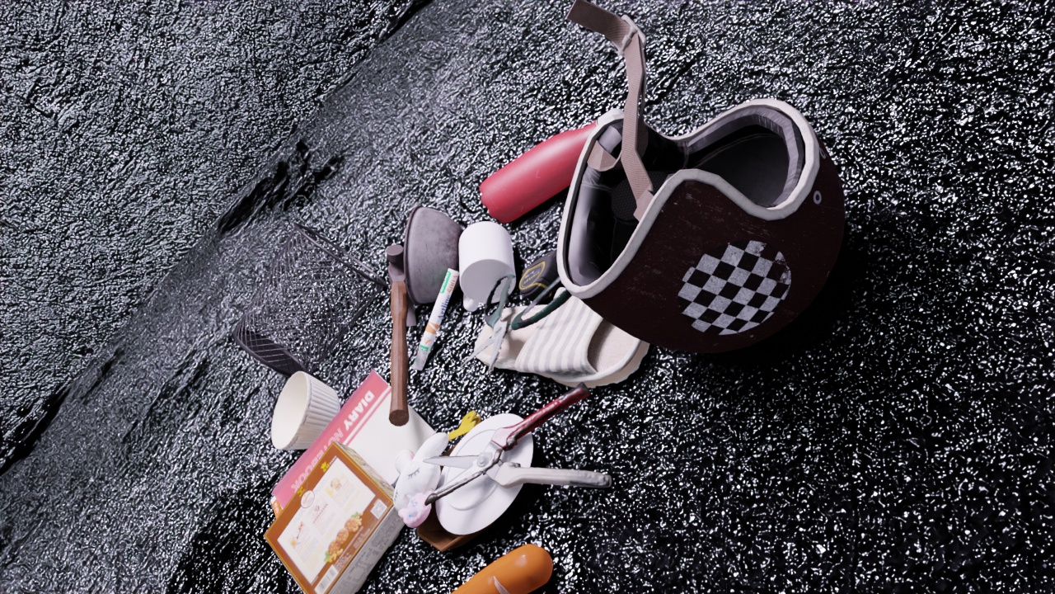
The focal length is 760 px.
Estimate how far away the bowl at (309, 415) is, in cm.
111.4
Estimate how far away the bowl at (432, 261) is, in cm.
109.9
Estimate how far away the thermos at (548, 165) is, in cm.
106.3
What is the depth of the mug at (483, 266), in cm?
103.8
